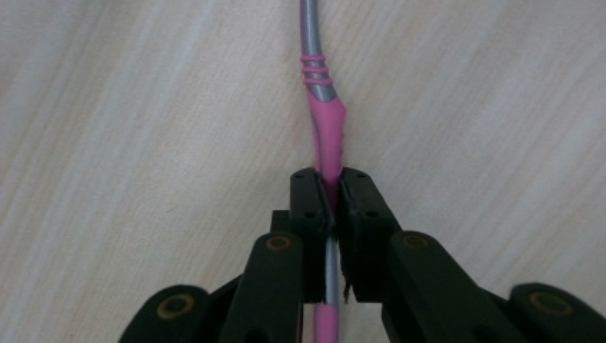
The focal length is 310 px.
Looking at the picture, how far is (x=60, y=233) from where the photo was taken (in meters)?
0.112

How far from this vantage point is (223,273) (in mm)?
116

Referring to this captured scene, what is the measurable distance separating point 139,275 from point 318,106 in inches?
3.63

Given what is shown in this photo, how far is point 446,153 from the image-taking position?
0.109m

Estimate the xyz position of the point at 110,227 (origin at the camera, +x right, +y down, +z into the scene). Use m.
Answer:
(-0.070, 0.020, 0.112)

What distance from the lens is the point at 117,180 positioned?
0.358 feet

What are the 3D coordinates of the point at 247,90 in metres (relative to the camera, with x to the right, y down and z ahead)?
(-0.019, -0.027, 0.104)

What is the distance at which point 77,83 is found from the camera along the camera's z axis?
0.103 meters

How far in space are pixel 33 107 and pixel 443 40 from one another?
0.139 metres

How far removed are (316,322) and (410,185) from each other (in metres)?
0.056

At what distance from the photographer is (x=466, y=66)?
103 millimetres

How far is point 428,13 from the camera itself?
100 millimetres

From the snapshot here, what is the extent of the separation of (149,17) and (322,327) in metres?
0.111

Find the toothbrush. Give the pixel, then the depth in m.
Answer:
[325,129], 0.085 m

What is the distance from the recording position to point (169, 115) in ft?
0.345
